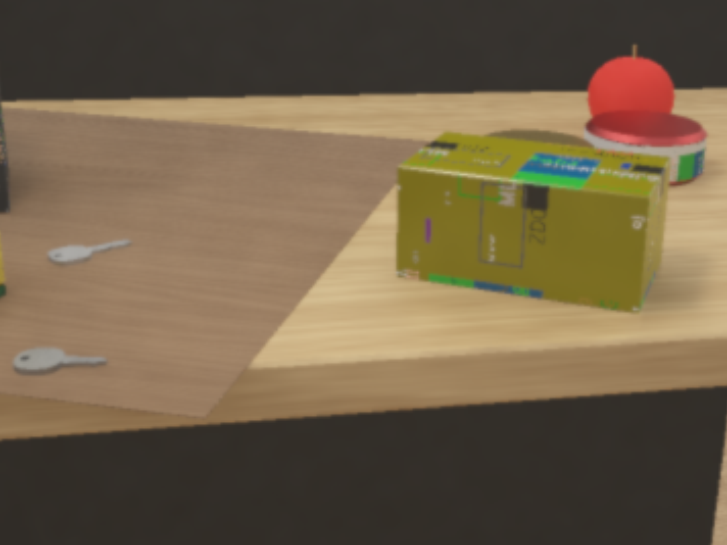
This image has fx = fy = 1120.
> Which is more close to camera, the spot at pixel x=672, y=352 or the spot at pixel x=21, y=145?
spot at pixel x=672, y=352
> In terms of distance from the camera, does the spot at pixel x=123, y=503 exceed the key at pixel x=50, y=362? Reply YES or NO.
YES.
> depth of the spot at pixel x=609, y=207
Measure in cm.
53.6
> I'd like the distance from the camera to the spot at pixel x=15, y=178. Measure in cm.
75.4
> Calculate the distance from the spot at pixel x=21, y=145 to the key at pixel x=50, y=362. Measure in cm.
37.0
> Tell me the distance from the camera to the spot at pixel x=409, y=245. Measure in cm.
58.6
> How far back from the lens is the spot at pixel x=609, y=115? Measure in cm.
78.4
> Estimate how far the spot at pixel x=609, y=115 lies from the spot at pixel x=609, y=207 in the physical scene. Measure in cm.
26.7
